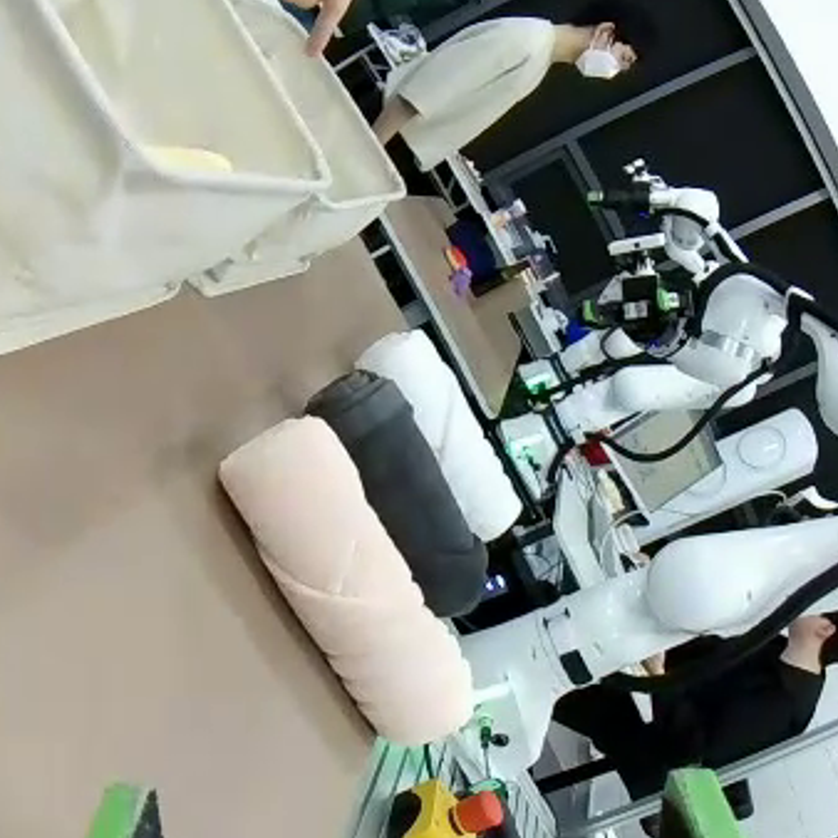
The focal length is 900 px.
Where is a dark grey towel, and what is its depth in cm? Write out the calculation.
Position in the image: (360, 407)
Edges: (340, 379), (477, 601)
Apparent span = √((477 - 340)² + (601 - 379)²) = 261 px
Physical span ≈ 20.4 cm
Depth = focal length · physical span / apparent span = 900 · 20.4 / 261 = 70.3 cm
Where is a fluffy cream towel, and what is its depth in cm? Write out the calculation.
Position in the image: (293, 487)
Edges: (262, 434), (440, 737)
Apparent span = √((440 - 262)² + (737 - 434)²) = 351 px
Physical span ≈ 21.6 cm
Depth = focal length · physical span / apparent span = 900 · 21.6 / 351 = 55.4 cm
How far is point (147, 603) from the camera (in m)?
0.421
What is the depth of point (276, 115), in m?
0.527
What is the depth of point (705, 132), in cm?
406.2
